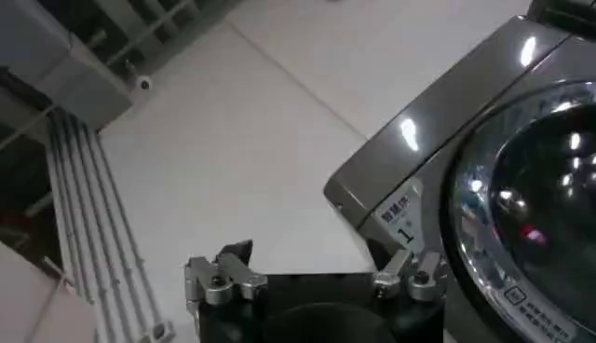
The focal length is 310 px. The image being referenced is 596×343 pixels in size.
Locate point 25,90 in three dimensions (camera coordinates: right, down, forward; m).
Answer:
(-2.243, -0.671, 2.532)

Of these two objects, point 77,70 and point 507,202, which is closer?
point 507,202

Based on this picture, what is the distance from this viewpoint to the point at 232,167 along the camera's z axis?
5.950 feet

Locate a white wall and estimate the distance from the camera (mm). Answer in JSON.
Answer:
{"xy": [242, 140], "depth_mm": 1895}

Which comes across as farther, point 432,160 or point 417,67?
point 417,67

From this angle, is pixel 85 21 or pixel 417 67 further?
pixel 85 21

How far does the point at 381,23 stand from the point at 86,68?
7.090ft

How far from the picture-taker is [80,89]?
7.731 ft

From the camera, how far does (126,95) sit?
256.8cm

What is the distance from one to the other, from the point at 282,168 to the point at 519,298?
1311mm

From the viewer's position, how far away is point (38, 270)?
39.71 inches

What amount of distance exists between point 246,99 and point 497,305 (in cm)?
186.8

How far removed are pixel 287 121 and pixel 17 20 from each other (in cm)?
181.5

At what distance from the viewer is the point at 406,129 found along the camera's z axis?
0.71 metres

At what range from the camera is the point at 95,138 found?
245.9cm

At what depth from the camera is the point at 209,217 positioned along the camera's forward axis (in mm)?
1683

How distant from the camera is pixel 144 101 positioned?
249.5 cm

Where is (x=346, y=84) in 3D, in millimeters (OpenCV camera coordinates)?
(305, -524, 1840)
